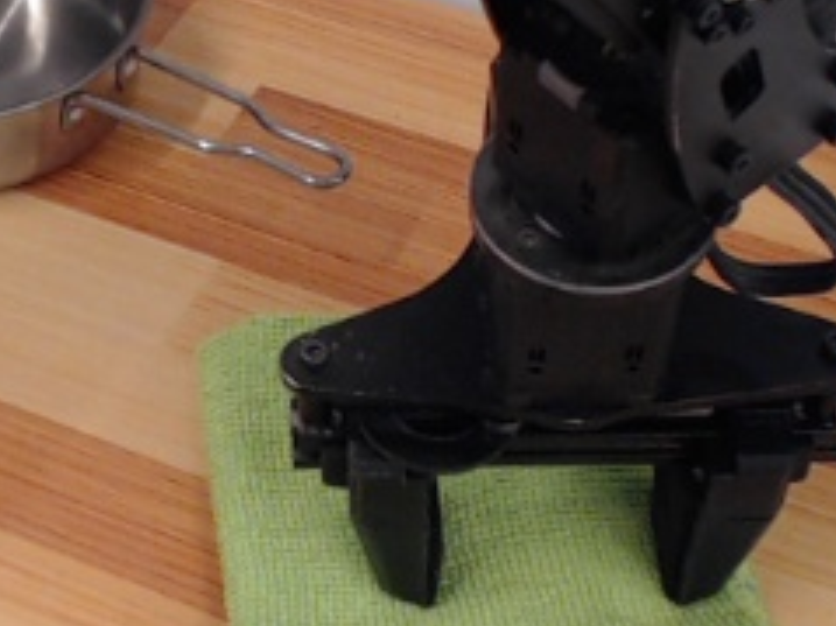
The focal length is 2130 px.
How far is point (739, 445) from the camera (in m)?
0.383
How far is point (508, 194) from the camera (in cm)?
34.1
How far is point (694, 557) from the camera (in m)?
0.412
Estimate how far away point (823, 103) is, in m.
0.320
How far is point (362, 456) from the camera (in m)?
0.383
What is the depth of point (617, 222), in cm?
32.1
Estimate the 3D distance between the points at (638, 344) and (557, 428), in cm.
2.5
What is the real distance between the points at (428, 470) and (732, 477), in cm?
5.4
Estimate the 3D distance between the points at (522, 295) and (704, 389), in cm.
4.7
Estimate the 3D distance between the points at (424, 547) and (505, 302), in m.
0.067
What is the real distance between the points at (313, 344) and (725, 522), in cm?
8.4
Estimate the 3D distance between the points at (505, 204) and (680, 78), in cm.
5.8
